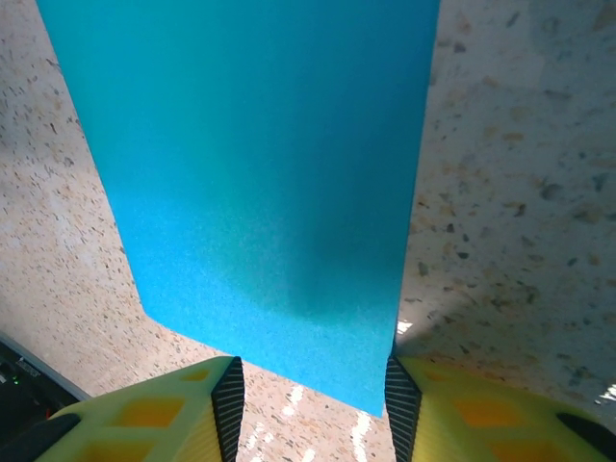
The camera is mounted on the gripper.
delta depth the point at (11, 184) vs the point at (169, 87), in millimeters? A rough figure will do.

Around 86 mm

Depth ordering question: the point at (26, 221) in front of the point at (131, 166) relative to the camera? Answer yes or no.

No

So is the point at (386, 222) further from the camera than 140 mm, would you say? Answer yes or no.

No

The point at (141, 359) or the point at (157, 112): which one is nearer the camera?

The point at (157, 112)

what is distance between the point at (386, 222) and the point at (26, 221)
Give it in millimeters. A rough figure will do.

Around 195 mm

